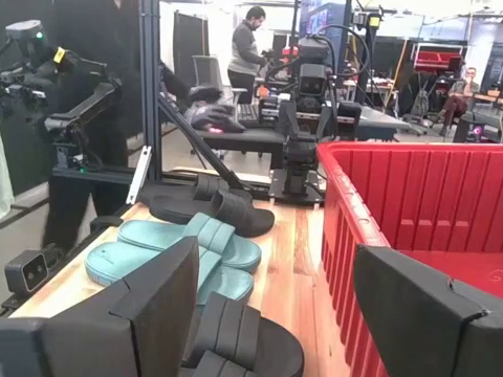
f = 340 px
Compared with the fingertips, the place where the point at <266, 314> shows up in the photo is lower.
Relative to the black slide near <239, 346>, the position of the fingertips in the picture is higher.
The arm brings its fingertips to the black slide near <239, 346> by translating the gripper 1.4 cm to the left, 22.2 cm down and 18.0 cm forward.
